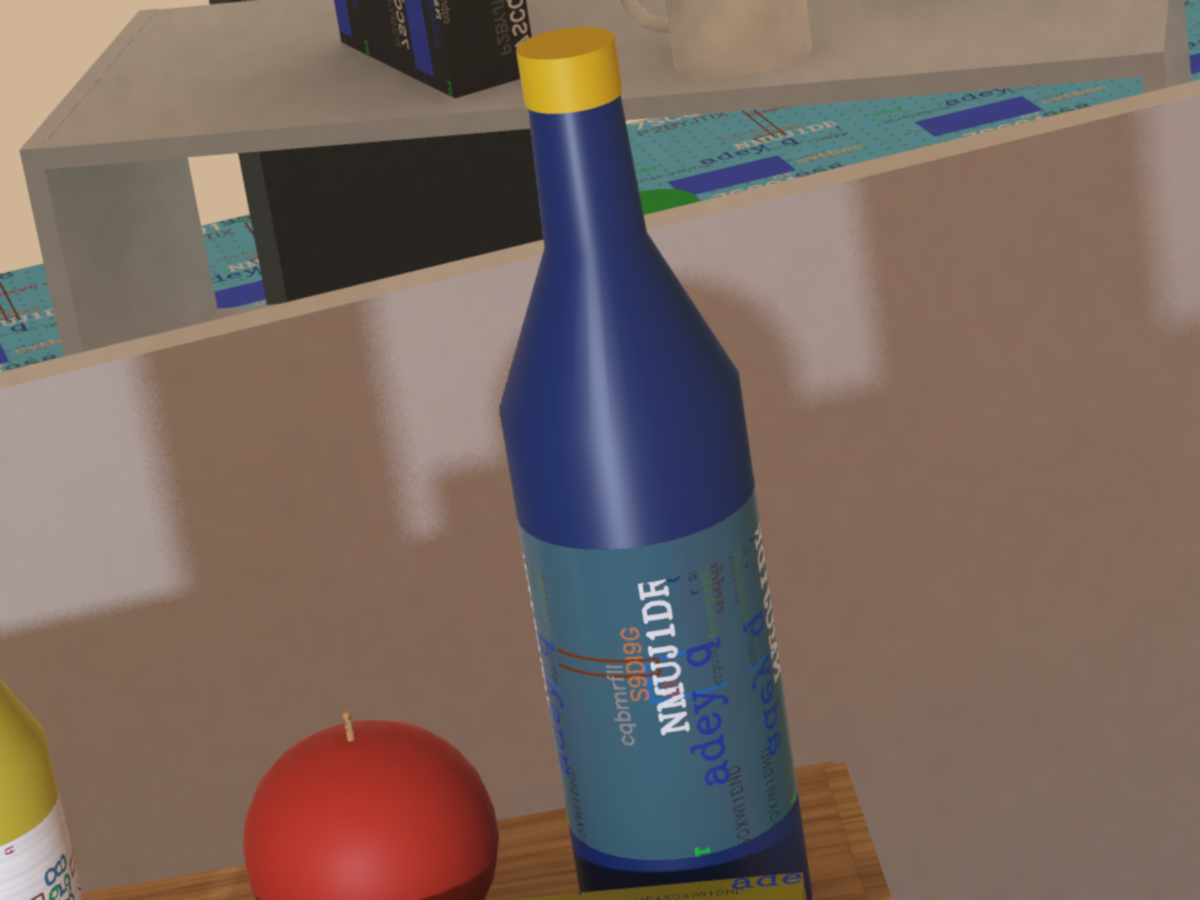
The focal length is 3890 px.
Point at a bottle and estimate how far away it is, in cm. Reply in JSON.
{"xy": [639, 522], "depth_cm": 119.0}
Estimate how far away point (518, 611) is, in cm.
180.4
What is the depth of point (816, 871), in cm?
129.7
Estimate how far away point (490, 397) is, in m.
1.763
